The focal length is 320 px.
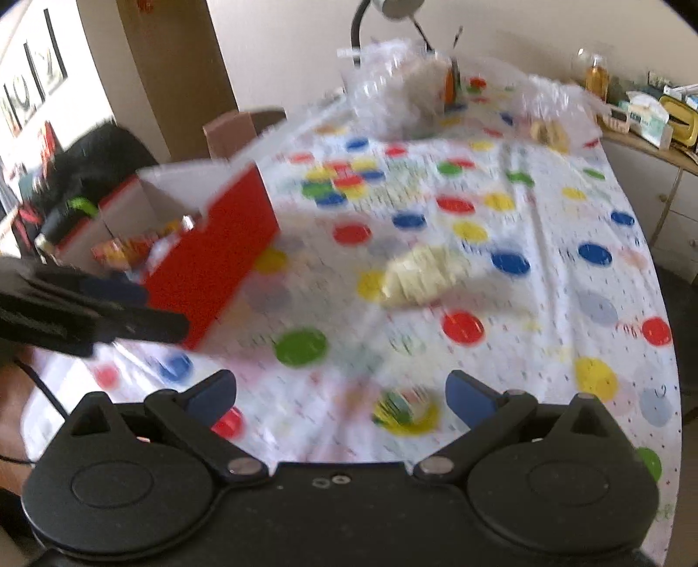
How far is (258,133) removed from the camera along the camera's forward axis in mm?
865

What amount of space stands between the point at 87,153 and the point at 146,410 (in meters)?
2.060

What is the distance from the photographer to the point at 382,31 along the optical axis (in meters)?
0.765

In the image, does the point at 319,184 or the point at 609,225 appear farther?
the point at 319,184

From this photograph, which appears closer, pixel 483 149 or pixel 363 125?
pixel 483 149

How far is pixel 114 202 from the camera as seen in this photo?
41.2 centimetres

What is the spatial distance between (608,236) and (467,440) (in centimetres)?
42.9

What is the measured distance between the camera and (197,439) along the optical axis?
64mm

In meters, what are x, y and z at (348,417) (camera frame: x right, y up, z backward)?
(0.005, -0.095, -0.245)

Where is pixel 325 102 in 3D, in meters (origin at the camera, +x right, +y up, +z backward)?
(-0.051, 0.560, -0.820)

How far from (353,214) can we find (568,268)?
0.916 ft

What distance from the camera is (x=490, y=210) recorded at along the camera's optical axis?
383 millimetres

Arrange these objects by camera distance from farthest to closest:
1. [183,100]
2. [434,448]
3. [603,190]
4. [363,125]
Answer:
[183,100] → [363,125] → [603,190] → [434,448]

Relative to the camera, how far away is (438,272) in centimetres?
27.0

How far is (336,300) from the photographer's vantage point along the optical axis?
0.328 meters

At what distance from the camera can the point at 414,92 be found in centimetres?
47.6

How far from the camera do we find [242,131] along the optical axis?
82.5 centimetres

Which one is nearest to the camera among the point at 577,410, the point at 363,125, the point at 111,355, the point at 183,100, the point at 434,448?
the point at 577,410

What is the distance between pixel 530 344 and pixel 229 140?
2.935 feet

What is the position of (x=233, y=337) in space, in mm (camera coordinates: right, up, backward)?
(-112, -42, -318)

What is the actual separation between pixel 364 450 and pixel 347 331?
0.113 metres

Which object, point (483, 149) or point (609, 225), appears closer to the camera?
point (609, 225)

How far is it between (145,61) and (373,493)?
8.103ft
